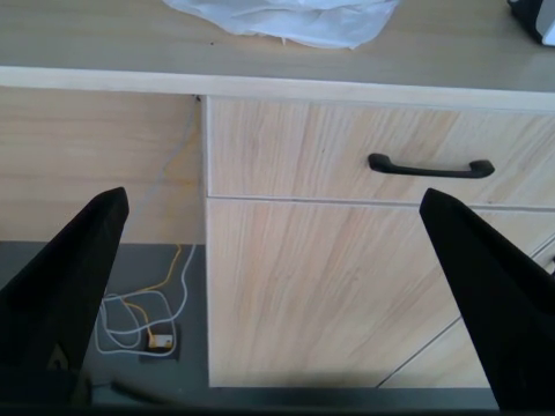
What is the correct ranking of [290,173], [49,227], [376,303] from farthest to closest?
[49,227]
[376,303]
[290,173]

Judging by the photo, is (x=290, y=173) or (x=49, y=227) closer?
(x=290, y=173)

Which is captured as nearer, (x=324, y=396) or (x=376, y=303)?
(x=376, y=303)

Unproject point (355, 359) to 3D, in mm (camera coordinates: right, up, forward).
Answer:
(166, -325, 833)

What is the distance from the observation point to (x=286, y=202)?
1.363 feet

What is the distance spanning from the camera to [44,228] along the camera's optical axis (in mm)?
1130

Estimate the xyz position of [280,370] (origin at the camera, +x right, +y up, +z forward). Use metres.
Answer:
(0.006, -0.368, 0.868)

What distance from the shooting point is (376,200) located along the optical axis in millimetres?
425

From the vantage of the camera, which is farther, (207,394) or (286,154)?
(207,394)

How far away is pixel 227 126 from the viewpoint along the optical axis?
1.085 feet

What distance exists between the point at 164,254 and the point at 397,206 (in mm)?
920

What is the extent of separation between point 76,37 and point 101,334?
940mm

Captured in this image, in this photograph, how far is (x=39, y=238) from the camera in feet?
3.838

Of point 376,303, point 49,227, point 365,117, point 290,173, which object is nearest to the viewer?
point 365,117

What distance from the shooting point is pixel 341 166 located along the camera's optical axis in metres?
0.383

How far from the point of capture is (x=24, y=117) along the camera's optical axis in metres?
0.838

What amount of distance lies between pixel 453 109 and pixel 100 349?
104.0 centimetres

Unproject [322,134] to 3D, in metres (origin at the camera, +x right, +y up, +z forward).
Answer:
(0.039, 0.066, 0.349)

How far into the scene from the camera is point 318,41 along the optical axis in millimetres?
332

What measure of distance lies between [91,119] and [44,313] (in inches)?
35.38

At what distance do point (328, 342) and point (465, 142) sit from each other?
0.499 metres

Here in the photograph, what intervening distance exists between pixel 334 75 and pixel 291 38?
5.2cm

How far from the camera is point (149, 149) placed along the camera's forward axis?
0.929 metres
